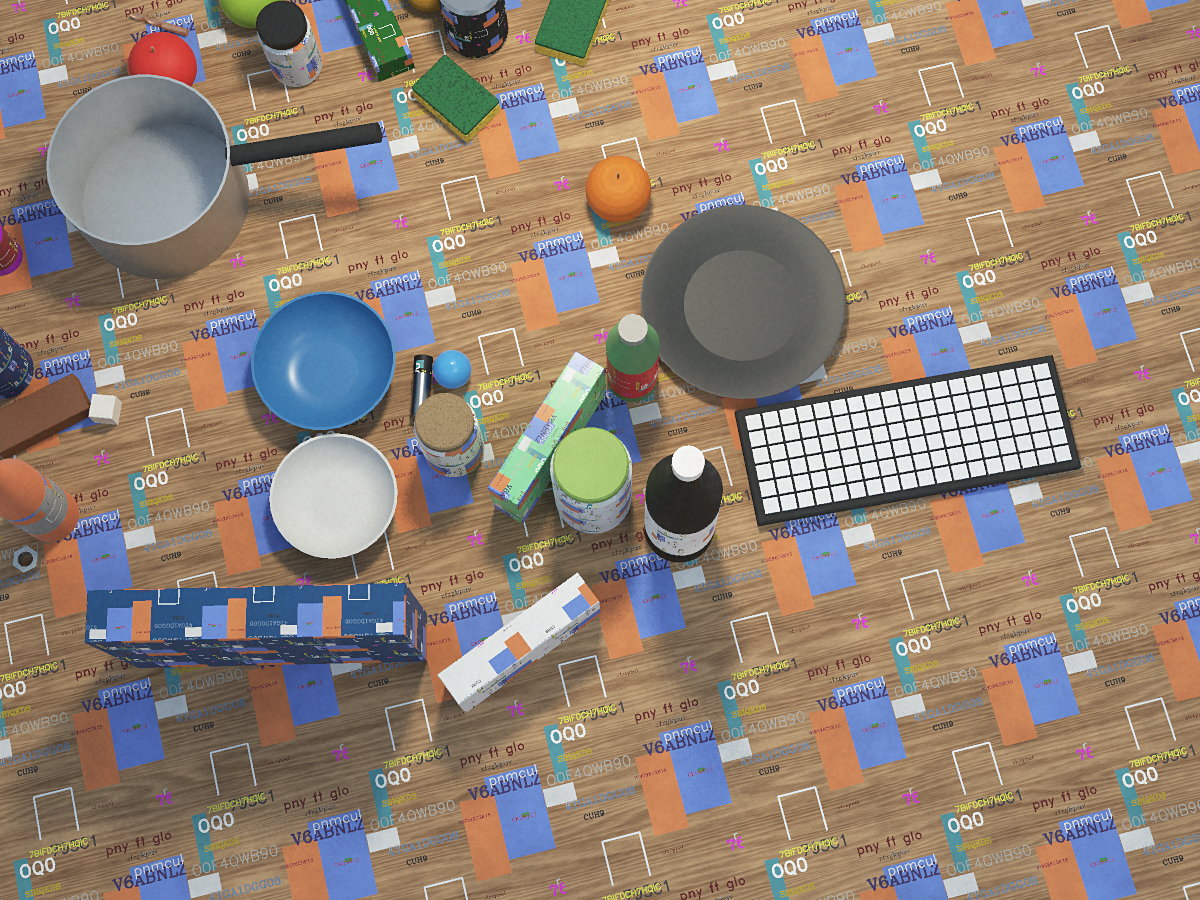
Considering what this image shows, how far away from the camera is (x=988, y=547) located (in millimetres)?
1892

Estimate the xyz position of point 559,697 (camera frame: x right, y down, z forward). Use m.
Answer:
(-0.043, 0.264, 1.859)

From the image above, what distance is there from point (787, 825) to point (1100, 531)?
46.7cm

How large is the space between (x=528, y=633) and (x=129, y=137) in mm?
761

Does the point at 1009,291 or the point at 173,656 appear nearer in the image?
the point at 173,656

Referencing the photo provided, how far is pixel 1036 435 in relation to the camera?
190.5 cm

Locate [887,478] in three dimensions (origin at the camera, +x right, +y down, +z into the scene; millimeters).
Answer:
(312, 31, 1895)

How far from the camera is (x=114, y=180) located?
201.0 cm

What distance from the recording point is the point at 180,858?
182.3 centimetres

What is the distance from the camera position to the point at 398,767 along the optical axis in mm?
1843

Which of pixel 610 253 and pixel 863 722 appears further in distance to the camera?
pixel 610 253

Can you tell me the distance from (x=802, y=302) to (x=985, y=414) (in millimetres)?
237

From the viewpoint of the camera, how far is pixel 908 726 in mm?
1846

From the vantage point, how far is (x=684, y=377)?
6.313ft

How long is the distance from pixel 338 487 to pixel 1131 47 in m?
1.048

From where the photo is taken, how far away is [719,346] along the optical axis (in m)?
1.949

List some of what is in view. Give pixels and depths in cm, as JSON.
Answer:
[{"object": "bottle", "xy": [632, 358], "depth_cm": 180.7}, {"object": "box", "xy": [258, 625], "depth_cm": 168.7}]
